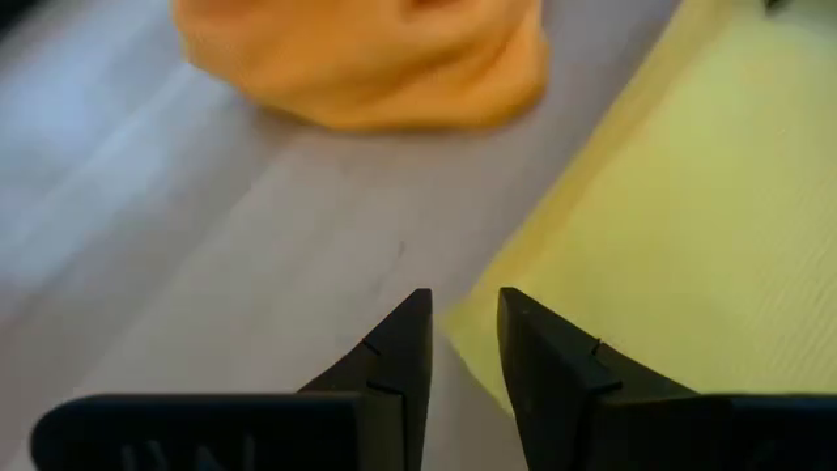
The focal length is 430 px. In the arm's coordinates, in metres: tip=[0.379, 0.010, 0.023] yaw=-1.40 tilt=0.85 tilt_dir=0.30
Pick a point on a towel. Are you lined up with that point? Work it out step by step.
Towel: pixel (461, 325)
Spot straight below the gripper: (467, 342)
Offset right in the picture ≈ -0.002 m
Offset up in the picture ≈ 0.006 m
Picture right, in the arm's axes = (cos(yaw), sin(yaw)) = (cos(-1.40), sin(-1.40)) = (0.170, -0.985)
Picture up, in the arm's axes = (-sin(yaw), cos(yaw)) = (0.985, 0.170)
Move = offset right × picture right + offset up × picture up = -0.002 × (0.170, -0.985) + 0.006 × (0.985, 0.170) = (0.006, 0.003) m
New position = tip + move = (0.379, 0.010) + (0.006, 0.003) = (0.385, 0.013) m
Length of the move = √(0.006² + 0.003²) = 0.007 m
Lined up (within 0.02 m)? 0.007 < 0.02, so yes
